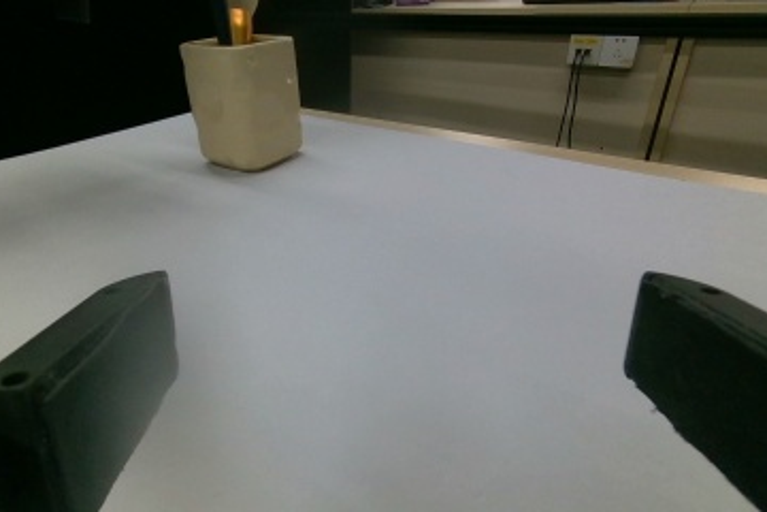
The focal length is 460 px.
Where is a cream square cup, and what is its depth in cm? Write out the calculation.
Pixel: (239, 77)
Edge pixels: (237, 45), (249, 170)
Size in the image = √((249 − 237)² + (170 − 45)²) = 126 px
Physical size ≈ 10.5 cm
Depth = focal length × physical size ÷ size in the image = 460 × 10.5 ÷ 126 = 38.3 cm
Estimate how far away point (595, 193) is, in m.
0.360
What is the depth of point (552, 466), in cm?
16.2
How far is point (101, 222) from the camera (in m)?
0.352
